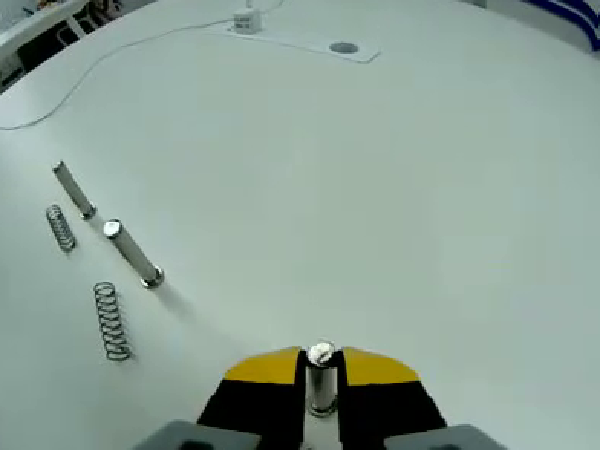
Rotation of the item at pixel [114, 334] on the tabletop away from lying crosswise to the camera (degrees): 63
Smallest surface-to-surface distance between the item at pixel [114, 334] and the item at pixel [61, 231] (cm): 5.0
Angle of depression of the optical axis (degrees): 54
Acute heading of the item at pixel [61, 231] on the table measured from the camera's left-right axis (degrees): 39
